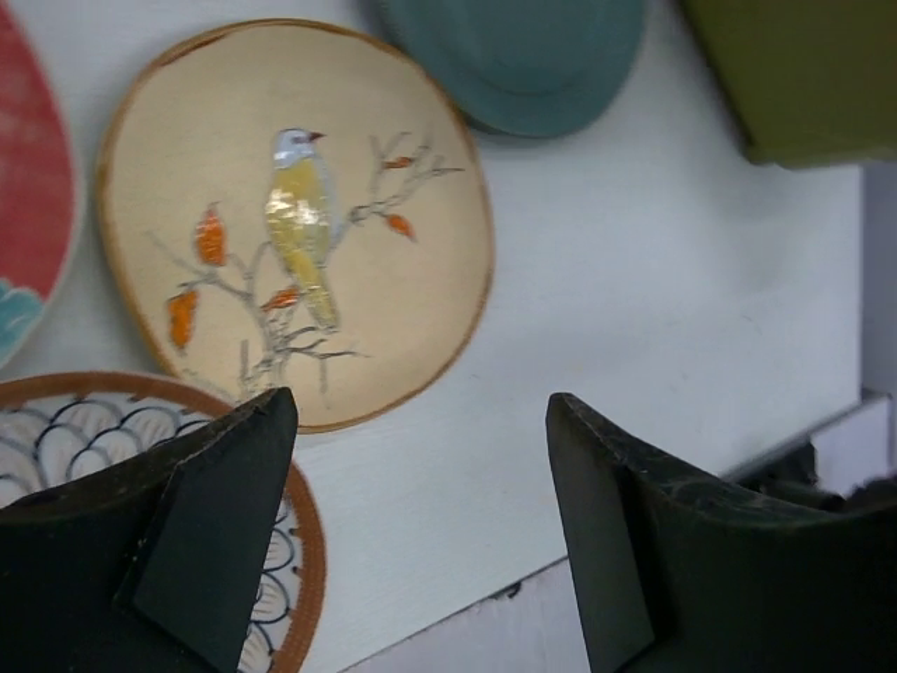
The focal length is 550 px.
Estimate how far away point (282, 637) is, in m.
0.272
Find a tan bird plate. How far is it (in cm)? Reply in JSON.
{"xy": [296, 211], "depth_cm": 27.8}
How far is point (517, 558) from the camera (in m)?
0.387
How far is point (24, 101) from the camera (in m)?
0.207
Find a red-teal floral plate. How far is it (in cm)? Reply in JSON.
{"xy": [28, 211], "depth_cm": 21.3}
